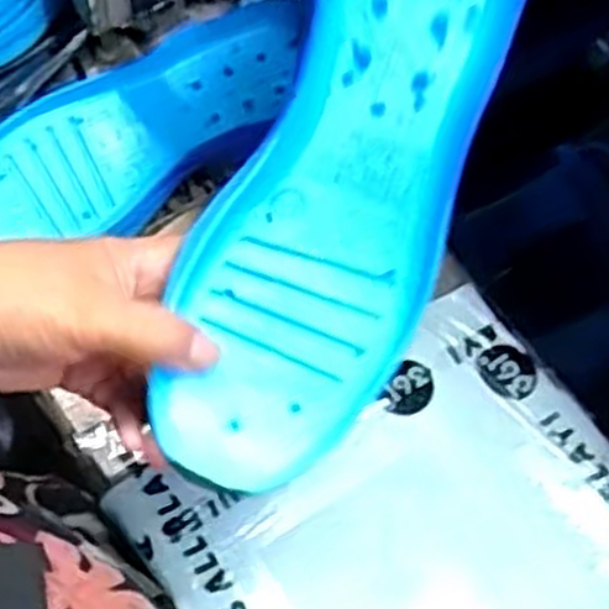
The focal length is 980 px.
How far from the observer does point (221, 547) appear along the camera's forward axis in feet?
1.668

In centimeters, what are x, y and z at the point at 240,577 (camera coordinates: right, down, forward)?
(-3.3, 14.3, 50.2)

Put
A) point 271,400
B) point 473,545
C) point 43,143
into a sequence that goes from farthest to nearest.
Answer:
point 43,143
point 473,545
point 271,400

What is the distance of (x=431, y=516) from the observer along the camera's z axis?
0.532m

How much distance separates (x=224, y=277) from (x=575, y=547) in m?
0.260

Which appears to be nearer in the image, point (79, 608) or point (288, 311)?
point (79, 608)

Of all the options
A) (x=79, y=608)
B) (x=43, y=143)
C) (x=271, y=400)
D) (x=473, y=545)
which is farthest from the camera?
(x=43, y=143)

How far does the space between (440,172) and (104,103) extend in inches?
10.46

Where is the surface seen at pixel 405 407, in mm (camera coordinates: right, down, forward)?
(56, 58, 552)

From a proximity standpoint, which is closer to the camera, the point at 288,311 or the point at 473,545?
the point at 288,311

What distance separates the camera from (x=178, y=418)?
38.3 cm

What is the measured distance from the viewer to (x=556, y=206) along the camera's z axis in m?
0.665

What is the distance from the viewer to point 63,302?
0.362m

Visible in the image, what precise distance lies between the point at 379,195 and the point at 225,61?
0.779 ft

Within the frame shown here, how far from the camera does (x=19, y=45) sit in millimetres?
613

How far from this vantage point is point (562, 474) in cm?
54.2

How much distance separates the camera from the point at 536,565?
20.57 inches

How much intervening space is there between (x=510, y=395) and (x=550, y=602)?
11.4 centimetres

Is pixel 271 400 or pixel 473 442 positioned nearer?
pixel 271 400

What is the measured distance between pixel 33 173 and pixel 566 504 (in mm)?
357

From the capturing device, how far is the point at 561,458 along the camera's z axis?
1.791 feet

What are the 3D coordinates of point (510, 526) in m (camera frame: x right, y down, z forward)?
(0.110, 0.120, 0.532)

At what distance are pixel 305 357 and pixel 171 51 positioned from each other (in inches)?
10.81
